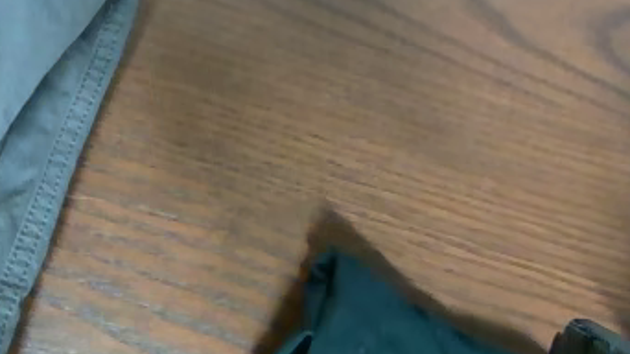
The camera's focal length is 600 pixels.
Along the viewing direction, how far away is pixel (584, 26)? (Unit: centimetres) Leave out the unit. 38.5
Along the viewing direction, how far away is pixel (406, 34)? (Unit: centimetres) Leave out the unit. 35.1
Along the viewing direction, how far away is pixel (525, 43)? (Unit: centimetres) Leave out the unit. 37.2
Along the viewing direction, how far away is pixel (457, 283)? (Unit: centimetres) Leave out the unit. 33.5
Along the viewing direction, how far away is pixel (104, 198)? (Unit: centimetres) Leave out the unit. 29.3
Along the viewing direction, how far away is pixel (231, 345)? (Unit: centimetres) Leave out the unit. 29.9
